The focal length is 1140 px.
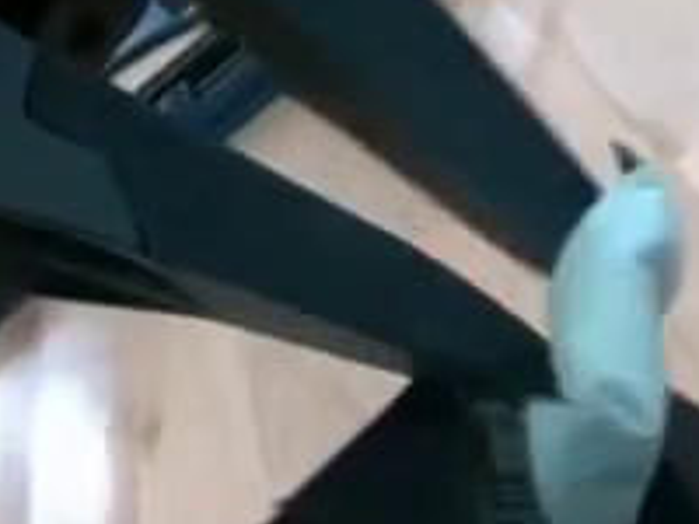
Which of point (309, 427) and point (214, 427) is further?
point (214, 427)

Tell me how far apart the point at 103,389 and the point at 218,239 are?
33.0 cm

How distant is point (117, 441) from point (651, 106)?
201 millimetres

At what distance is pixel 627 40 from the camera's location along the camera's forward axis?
34.0 cm

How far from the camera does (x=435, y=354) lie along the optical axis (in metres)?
0.095

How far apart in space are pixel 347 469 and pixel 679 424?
28mm

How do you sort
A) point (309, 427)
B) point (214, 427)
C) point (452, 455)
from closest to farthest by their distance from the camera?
point (452, 455) < point (309, 427) < point (214, 427)

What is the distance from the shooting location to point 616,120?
31.6 cm

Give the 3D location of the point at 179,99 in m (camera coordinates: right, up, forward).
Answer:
(-0.072, 0.070, 0.491)

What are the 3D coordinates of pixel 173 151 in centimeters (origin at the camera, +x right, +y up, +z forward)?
(-1.4, 0.9, 9.4)

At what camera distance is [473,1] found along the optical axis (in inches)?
16.62

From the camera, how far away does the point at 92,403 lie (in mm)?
408

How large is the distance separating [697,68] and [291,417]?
0.495 feet

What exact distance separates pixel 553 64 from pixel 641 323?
0.922 ft

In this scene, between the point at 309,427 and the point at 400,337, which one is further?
the point at 309,427

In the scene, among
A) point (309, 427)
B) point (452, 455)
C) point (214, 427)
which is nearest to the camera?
point (452, 455)

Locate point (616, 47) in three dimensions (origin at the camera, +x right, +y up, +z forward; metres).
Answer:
(0.082, 0.066, 0.341)

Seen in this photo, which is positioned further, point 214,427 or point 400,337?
point 214,427

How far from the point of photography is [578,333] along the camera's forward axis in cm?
8.9

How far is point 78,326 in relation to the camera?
455mm

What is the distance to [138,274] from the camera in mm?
98

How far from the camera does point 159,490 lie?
13.53 inches

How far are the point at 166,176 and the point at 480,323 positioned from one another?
29 millimetres
